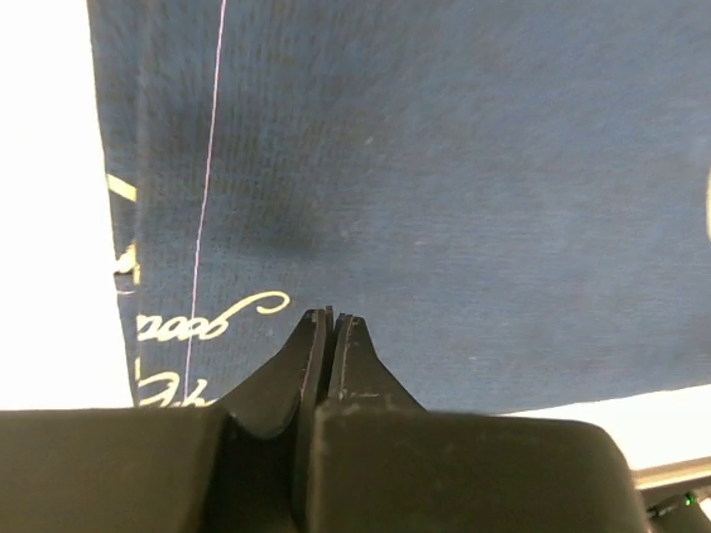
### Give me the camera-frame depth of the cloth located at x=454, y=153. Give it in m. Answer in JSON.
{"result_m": 0.150}

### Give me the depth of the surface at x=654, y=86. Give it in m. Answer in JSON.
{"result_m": 0.153}

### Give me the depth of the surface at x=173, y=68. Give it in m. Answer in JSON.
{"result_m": 0.111}

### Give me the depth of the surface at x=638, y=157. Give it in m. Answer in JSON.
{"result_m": 0.173}

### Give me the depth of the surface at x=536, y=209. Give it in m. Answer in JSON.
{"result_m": 0.176}

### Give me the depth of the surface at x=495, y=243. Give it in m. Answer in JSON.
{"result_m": 0.182}

